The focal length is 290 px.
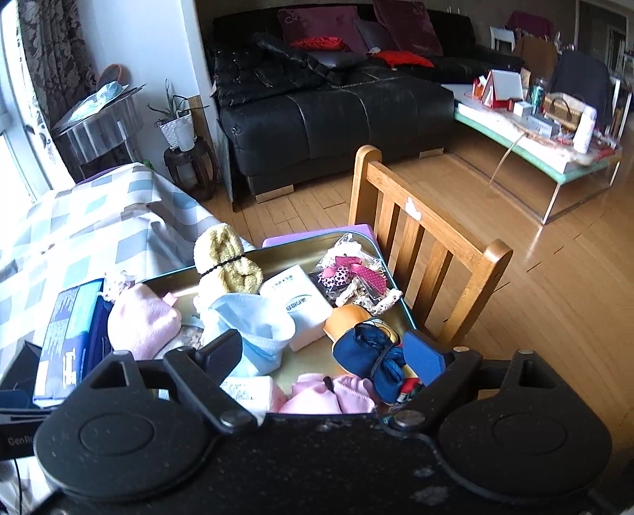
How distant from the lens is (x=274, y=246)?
1.030 ft

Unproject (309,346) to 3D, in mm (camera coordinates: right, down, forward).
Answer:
(-14, 78, 263)

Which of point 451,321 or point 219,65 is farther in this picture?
point 219,65

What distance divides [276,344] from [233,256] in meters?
0.101

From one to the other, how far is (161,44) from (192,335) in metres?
1.173

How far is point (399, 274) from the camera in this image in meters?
0.361

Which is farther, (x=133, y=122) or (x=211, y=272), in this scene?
(x=133, y=122)

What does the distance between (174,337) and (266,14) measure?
2.287 metres

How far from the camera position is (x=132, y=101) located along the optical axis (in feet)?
2.402

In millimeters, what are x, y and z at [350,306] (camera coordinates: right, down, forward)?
(22, 38, 249)

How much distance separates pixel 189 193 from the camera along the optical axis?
1.136 metres

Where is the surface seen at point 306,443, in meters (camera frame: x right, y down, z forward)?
(-0.004, 0.035, 0.050)

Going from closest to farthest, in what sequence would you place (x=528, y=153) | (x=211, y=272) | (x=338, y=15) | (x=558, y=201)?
1. (x=211, y=272)
2. (x=528, y=153)
3. (x=558, y=201)
4. (x=338, y=15)

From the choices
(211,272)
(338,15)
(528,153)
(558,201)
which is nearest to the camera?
(211,272)

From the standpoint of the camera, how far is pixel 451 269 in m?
0.811

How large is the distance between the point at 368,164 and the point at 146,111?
105.2 centimetres

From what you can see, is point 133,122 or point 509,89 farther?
point 509,89

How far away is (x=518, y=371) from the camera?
6.7 centimetres

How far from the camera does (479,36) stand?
2.285m

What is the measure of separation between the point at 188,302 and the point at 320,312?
0.523 ft

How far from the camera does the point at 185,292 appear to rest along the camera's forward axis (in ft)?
1.044

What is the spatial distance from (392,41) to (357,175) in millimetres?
2197

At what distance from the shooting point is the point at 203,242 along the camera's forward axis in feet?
0.884
